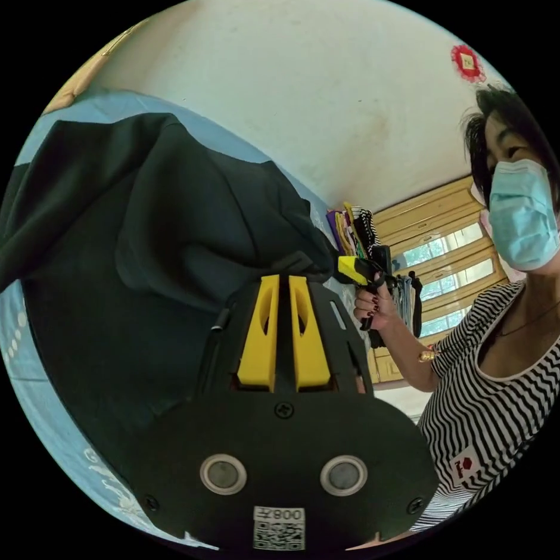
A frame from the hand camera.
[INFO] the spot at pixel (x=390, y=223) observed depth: 154cm
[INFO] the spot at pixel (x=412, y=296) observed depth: 87cm
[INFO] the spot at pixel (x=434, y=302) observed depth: 140cm
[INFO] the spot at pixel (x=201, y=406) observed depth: 5cm
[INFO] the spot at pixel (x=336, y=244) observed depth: 99cm
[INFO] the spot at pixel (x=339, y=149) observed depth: 65cm
